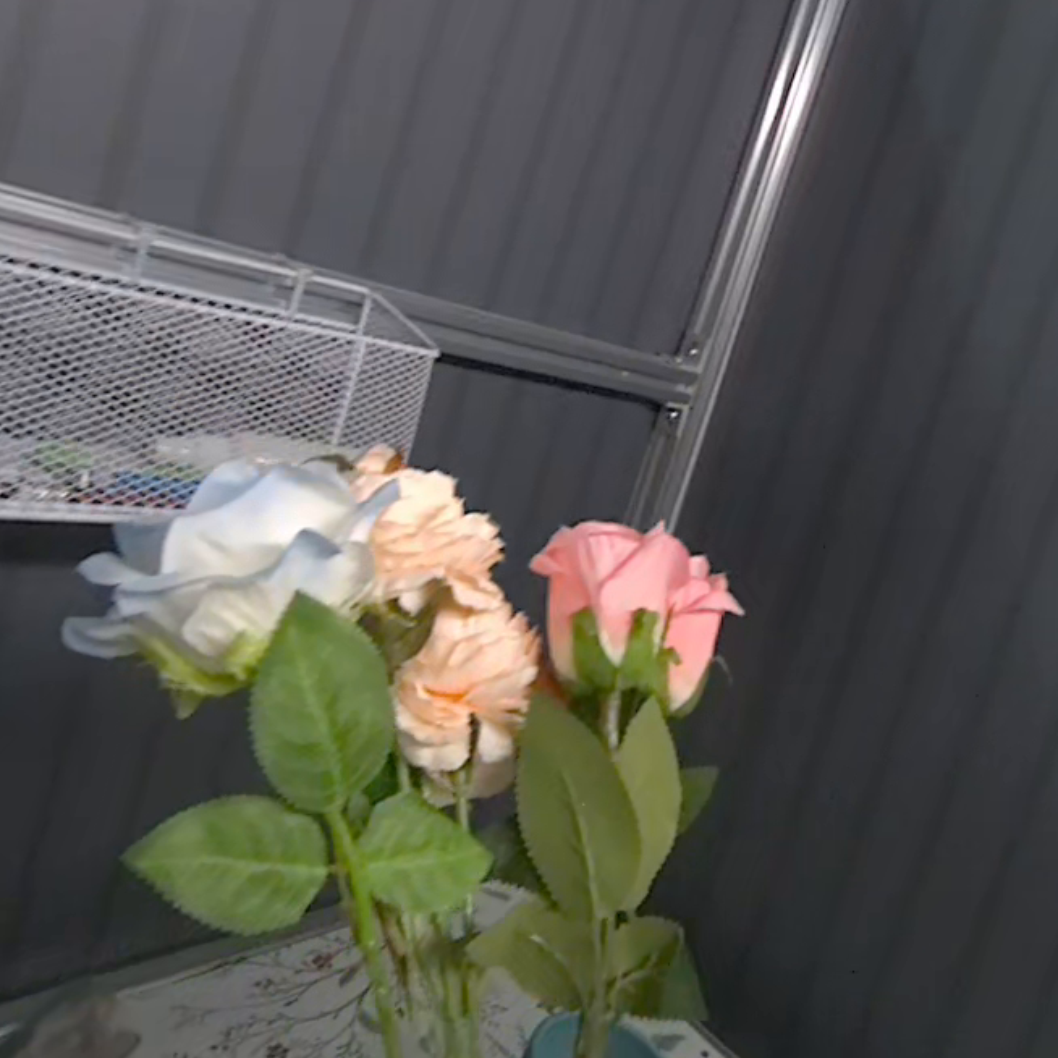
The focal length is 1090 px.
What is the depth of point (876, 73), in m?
0.930
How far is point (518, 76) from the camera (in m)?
0.753
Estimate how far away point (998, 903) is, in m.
0.805
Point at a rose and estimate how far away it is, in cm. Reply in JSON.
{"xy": [201, 578], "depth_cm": 28.3}
